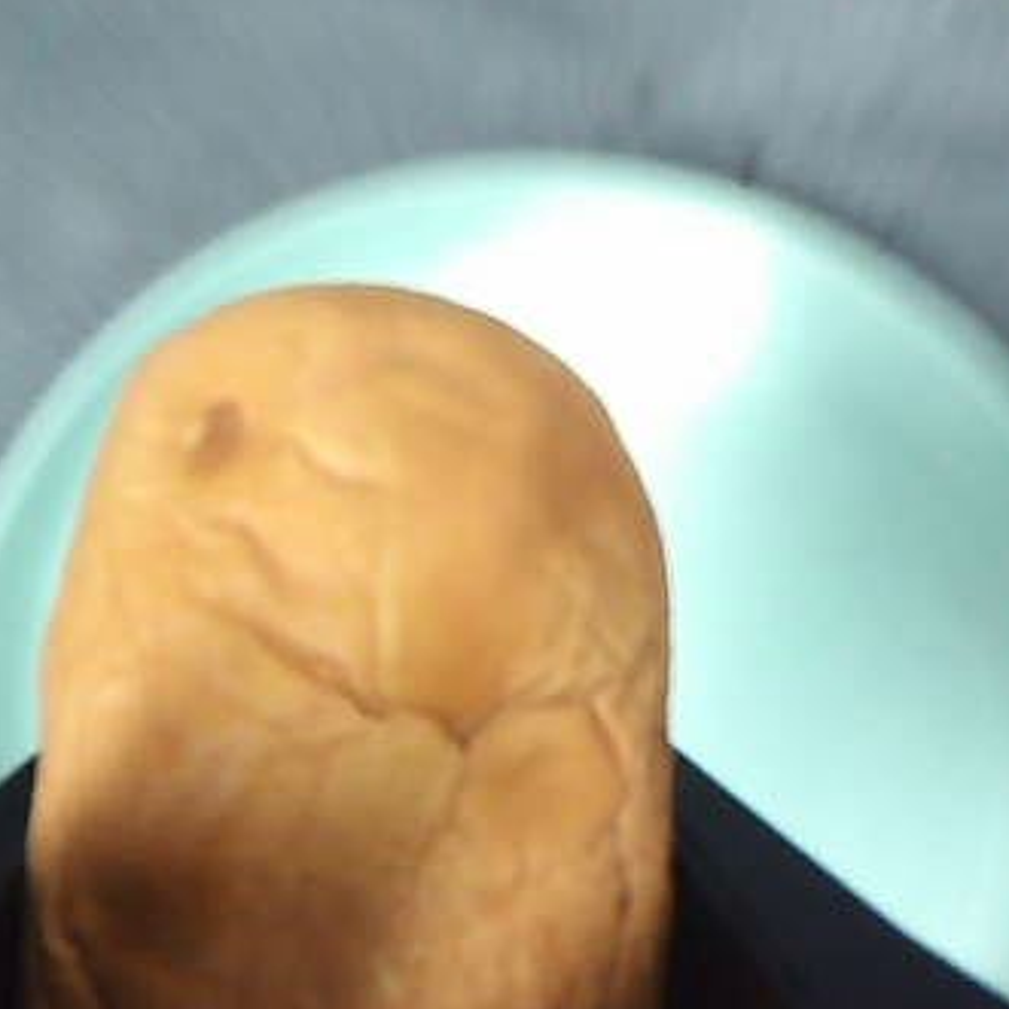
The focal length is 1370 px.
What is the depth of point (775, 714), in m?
0.231
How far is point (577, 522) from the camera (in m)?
0.103
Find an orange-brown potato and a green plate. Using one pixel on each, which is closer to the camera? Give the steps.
Orange-brown potato: pixel (349, 861), depth ~ 9.2 cm
Green plate: pixel (931, 672), depth ~ 22.8 cm
Compare the depths: 9.2 < 22.8
Closer: orange-brown potato
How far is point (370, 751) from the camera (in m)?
0.094
